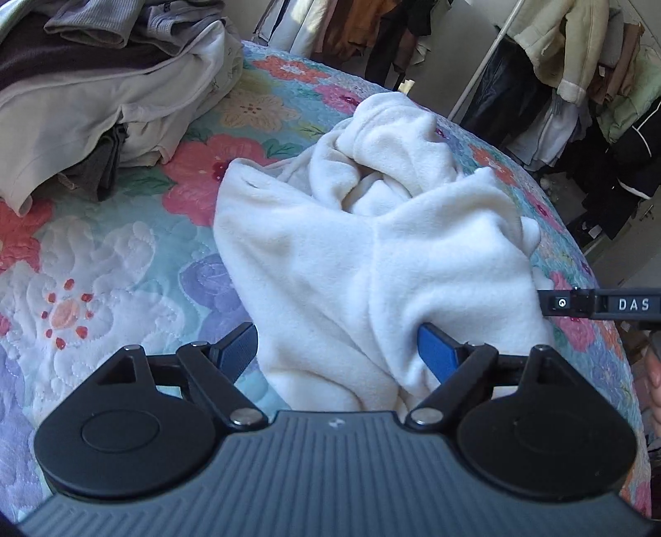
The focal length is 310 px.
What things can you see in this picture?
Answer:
I can see a crumpled white fleece item, a pile of folded clothes, a floral quilt, hanging clothes, a black bar marked DAS, part of a hand and a dark gripper.
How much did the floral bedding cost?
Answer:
I can't tell its price from the photo.
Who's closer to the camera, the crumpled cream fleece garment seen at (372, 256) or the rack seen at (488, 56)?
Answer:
crumpled cream fleece garment
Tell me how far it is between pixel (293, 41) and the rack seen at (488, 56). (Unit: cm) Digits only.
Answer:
77.6
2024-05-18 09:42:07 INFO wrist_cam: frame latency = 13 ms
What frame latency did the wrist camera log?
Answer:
13 ms
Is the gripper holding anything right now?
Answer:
It doesn't seem to be holding anything, though its jaws are at the white fleece and may be touching it.
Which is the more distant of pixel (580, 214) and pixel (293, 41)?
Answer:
pixel (580, 214)
